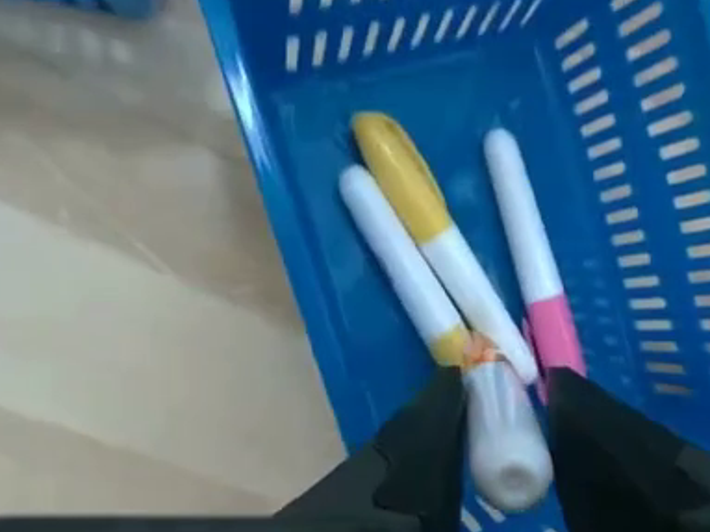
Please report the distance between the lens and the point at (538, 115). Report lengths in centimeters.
Approximately 18.5 cm.
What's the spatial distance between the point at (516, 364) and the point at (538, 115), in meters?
I get 0.080 m.
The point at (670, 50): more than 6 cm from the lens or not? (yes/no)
yes
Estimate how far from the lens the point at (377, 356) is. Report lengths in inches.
Its depth is about 6.8 in.
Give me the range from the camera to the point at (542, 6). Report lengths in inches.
It's roughly 6.7 in from the lens.
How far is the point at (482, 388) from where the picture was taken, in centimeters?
Somewhere near 9.6 cm.
